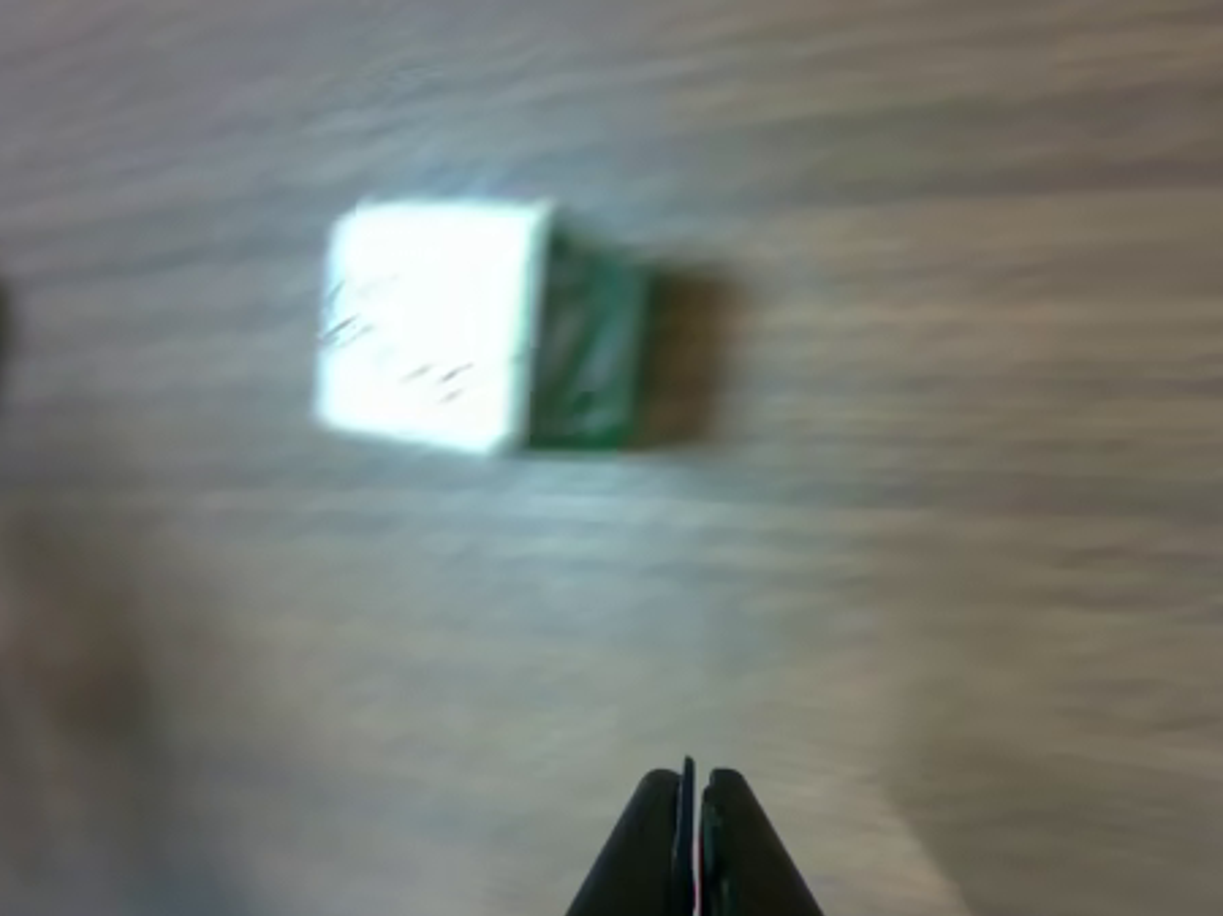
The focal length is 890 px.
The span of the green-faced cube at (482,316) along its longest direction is 0.043 m.
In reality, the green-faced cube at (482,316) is 0.030 m wide.
